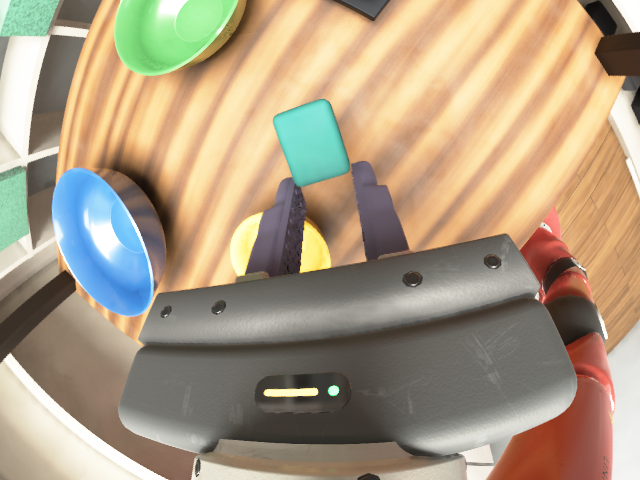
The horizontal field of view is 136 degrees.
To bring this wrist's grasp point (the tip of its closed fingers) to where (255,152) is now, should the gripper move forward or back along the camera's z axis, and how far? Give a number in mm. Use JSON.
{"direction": "forward", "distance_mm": 83}

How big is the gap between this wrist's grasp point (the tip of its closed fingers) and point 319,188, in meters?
0.092

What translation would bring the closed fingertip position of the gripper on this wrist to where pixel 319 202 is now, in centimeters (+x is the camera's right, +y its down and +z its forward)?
(-0.5, -0.3, 9.7)

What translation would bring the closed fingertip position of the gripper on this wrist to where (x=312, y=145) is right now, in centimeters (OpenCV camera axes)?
(-0.8, -1.4, -2.6)

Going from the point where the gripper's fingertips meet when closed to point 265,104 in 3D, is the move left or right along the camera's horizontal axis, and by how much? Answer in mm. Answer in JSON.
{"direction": "left", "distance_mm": 52}

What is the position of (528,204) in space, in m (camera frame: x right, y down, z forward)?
(0.214, -0.037, 0.217)

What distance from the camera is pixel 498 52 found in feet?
0.531

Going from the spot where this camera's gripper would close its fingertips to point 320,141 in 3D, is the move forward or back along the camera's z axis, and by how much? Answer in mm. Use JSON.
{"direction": "back", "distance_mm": 27}

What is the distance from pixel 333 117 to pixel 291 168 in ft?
0.107

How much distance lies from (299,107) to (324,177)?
0.037 metres

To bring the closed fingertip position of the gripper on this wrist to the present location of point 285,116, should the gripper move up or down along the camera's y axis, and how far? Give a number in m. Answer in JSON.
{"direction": "up", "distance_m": 0.028}

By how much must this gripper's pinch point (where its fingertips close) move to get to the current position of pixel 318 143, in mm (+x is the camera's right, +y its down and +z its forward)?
(-5, -15, -26)

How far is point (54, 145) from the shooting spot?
661 millimetres

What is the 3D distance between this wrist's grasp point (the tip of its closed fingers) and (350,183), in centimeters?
9.1

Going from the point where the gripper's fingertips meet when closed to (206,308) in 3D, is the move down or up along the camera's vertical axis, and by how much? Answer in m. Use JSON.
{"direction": "down", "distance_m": 0.050}

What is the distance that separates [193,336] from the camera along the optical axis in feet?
0.204

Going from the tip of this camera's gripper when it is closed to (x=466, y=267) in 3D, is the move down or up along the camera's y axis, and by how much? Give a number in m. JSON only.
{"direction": "down", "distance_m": 0.038}

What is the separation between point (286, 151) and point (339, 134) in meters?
0.027

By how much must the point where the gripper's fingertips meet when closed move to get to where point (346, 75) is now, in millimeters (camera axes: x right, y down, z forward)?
(18, -105, 45)

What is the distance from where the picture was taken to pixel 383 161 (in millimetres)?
223
